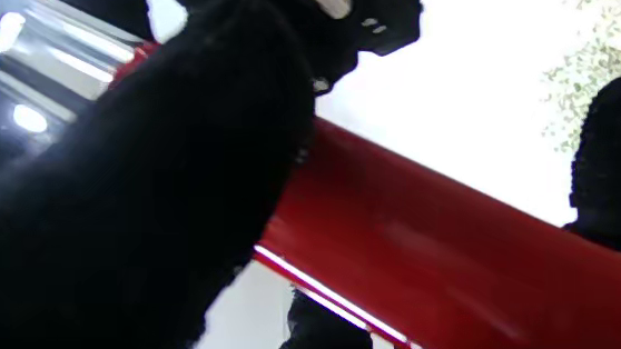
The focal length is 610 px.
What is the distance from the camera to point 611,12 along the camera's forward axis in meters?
0.71

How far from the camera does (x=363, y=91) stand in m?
0.90

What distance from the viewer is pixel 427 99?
0.82 m

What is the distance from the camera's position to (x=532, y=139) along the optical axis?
703mm

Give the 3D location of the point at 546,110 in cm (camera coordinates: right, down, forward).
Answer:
(28.8, -7.8, 70.8)

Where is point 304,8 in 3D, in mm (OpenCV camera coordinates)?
(-1, -50, 191)

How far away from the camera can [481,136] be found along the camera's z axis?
2.457 feet

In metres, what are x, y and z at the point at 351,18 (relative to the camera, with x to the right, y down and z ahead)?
(0.013, -0.047, 0.187)

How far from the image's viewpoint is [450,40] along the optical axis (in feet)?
2.76

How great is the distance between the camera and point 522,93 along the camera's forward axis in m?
0.74

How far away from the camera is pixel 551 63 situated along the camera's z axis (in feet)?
2.39

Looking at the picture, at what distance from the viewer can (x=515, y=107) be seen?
73.6 cm
